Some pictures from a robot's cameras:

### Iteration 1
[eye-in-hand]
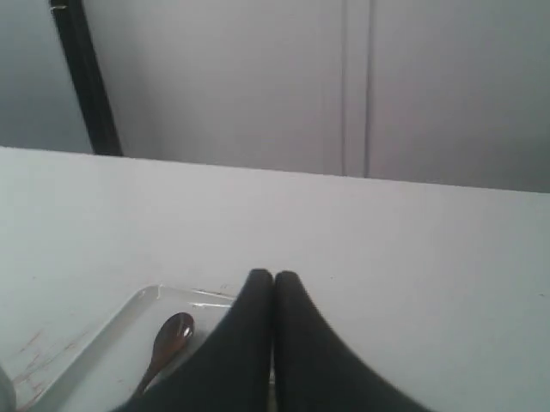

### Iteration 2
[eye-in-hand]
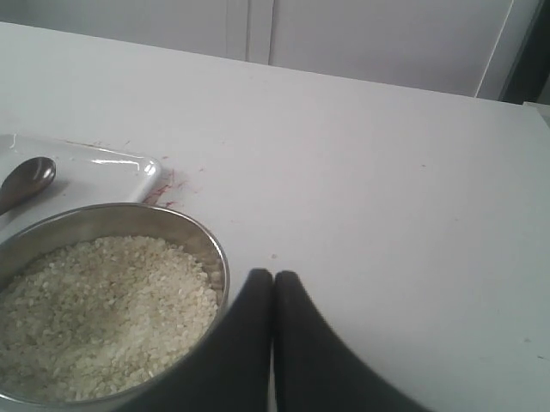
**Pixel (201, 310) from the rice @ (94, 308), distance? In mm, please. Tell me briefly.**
distance from pixel (201, 310) to the rice @ (94, 308) is roughly 67 mm

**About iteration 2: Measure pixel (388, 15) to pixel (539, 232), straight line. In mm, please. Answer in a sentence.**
A straight line from pixel (388, 15) to pixel (539, 232) would be 780 mm long.

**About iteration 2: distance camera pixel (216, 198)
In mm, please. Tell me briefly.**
By my estimate, pixel (216, 198) is 438 mm from the camera.

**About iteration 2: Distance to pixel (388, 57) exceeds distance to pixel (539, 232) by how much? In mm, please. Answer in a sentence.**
Pixel (388, 57) is farther from the camera than pixel (539, 232) by 686 mm.

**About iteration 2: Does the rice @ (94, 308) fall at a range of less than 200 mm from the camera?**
no

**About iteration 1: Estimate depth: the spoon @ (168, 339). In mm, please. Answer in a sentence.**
The spoon @ (168, 339) has a depth from the camera of 467 mm.

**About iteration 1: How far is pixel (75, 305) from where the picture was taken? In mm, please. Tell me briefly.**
The camera is separated from pixel (75, 305) by 565 mm.

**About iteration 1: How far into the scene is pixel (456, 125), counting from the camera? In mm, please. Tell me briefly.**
Along the camera's viewing axis, pixel (456, 125) is 1104 mm out.

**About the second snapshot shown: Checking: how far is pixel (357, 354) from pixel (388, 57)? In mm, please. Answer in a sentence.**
The direct distance between pixel (357, 354) and pixel (388, 57) works out to 1143 mm.

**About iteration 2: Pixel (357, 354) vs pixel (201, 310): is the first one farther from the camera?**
no

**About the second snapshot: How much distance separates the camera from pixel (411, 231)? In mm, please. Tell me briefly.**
Pixel (411, 231) is at a depth of 415 mm.

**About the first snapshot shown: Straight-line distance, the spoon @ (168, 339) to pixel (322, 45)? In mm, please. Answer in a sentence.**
The vector from the spoon @ (168, 339) to pixel (322, 45) has a length of 878 mm.

